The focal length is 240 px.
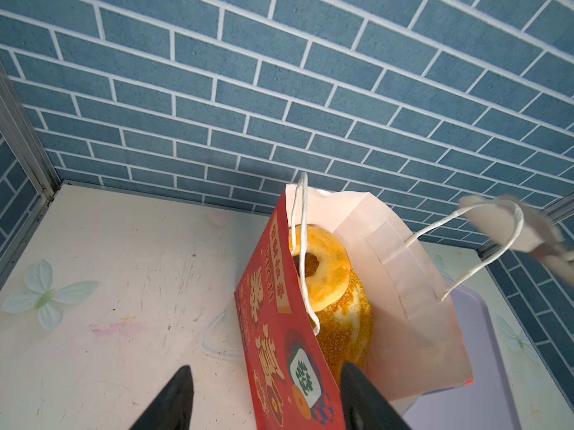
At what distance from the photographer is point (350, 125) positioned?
18.24 inches

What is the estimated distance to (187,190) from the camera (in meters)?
0.54

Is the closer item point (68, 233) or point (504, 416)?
point (68, 233)

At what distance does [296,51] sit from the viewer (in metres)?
0.36

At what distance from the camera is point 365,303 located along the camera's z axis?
28.2cm

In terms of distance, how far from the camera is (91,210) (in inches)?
17.54

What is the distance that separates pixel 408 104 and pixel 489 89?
128mm

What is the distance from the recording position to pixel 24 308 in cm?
32.2

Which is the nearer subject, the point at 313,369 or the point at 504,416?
the point at 313,369

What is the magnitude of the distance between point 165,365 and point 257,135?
391 mm

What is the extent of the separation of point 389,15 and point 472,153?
0.34 metres

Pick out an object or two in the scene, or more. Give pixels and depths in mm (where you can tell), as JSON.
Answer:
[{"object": "paper bag", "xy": [266, 297], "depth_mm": 255}, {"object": "ring doughnut", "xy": [335, 275]}, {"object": "sugared pastry", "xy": [344, 327], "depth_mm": 257}]

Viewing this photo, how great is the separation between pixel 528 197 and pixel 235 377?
2.648 feet

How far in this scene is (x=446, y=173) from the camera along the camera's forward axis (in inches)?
22.86

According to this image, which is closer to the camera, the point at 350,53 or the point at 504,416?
the point at 350,53

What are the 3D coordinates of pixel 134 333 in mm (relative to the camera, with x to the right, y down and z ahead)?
(-243, 177, 353)

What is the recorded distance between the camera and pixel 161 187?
1.715 ft

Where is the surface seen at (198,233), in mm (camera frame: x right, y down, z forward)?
(-191, 38, 496)
